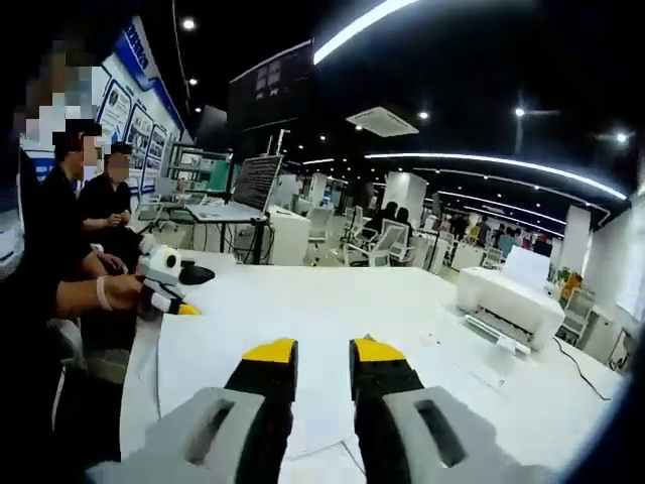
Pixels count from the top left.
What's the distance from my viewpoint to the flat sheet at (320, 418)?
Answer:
0.201 m.
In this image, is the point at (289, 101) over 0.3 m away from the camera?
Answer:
Yes.
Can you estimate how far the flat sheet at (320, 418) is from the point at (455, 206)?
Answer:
6.529 m.
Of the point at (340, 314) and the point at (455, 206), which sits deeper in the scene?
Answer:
The point at (455, 206).
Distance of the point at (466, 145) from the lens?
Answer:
3.070 m.
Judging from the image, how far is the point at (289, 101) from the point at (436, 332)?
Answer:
0.870 m.
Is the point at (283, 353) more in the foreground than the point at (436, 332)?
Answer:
Yes.
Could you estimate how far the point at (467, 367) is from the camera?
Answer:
0.311 m.
